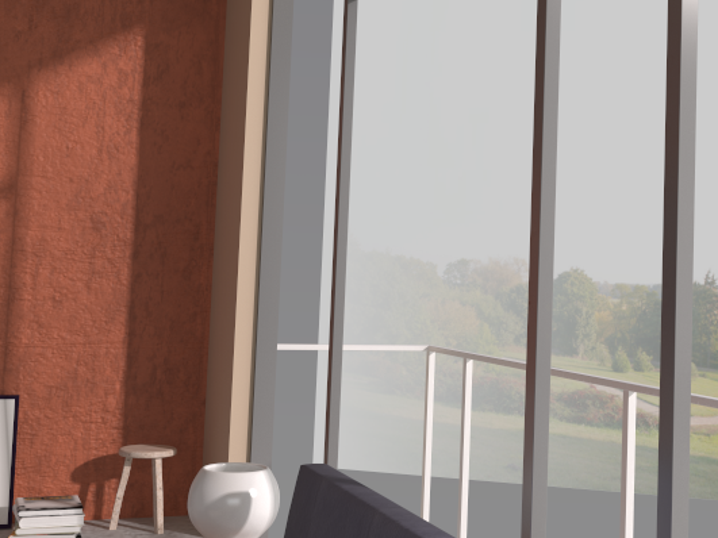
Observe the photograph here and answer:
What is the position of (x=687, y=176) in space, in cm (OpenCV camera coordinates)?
(60, -17, 214)

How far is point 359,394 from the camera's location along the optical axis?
23224 millimetres

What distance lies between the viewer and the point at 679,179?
213 centimetres

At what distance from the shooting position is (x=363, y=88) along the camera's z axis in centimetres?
2330

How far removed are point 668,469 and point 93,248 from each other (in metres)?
3.85

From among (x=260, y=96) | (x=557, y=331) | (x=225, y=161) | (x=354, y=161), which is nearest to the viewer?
(x=260, y=96)

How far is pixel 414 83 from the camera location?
22902 millimetres

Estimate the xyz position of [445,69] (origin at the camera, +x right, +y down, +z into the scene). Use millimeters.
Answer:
(1639, -3801, 22656)

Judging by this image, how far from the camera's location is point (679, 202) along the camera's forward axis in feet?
6.99

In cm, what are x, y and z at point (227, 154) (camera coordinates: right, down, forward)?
(-59, -52, 550)

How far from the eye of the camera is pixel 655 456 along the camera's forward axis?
829 inches

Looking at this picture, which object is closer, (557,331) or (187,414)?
(187,414)

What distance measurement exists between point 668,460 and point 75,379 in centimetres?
384

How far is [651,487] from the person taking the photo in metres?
21.1

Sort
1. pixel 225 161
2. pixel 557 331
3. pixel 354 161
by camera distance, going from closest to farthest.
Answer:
pixel 225 161, pixel 557 331, pixel 354 161

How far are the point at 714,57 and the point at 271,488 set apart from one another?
19.3m

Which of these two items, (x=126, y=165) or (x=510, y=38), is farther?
(x=510, y=38)

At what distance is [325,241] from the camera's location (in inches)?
927

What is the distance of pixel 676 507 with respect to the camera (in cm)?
213

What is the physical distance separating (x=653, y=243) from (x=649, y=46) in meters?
3.60

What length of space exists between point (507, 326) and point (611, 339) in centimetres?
195

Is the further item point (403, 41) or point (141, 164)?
point (403, 41)

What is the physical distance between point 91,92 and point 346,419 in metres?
18.2
